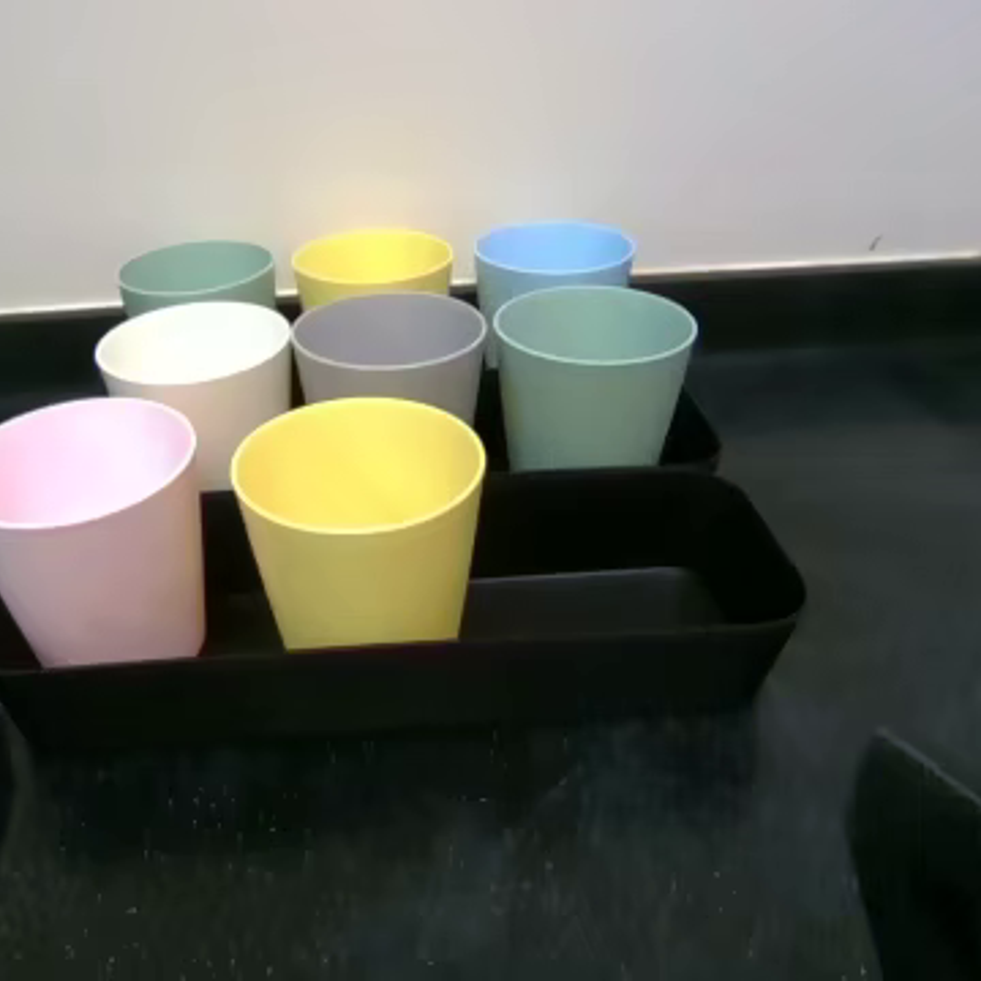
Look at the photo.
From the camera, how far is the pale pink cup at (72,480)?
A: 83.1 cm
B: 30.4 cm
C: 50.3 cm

B

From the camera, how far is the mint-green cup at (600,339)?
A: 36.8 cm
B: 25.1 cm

A

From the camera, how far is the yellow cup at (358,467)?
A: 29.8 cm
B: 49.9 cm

A

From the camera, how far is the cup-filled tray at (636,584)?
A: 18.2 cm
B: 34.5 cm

B

